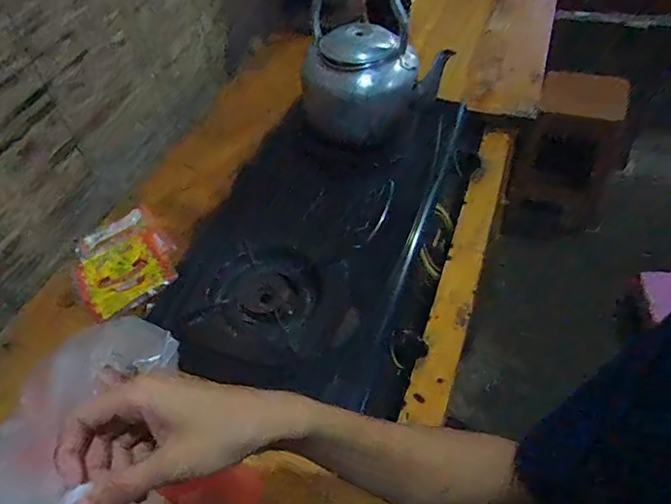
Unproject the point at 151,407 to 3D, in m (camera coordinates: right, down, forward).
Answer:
(-0.115, 0.097, 0.310)

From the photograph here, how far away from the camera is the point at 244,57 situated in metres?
1.286

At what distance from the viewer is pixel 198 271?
754mm

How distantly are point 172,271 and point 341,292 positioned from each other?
0.867 ft

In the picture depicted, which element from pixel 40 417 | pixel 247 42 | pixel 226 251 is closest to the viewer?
pixel 40 417

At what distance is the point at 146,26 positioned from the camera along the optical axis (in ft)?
3.138

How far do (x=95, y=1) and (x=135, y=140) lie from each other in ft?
0.794

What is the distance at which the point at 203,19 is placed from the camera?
1164 mm

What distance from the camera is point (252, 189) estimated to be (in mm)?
984

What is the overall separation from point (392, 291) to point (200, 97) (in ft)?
2.078

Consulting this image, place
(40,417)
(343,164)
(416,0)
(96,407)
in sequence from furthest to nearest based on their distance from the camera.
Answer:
(416,0) → (343,164) → (40,417) → (96,407)

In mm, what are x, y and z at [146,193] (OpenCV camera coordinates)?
(-374, -116, 982)

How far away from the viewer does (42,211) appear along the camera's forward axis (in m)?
0.803

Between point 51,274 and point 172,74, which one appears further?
point 172,74

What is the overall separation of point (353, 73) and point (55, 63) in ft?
1.554

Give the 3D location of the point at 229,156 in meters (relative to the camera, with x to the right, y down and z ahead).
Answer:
(-0.221, -0.198, 1.029)

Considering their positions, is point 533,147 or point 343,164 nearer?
point 343,164

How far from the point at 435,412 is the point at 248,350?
0.851 feet

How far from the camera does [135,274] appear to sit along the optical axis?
2.570 feet

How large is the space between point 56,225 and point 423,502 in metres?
0.745

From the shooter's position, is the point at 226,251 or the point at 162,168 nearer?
the point at 226,251

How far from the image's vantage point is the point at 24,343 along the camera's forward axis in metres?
0.736

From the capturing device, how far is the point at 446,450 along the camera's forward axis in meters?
0.391
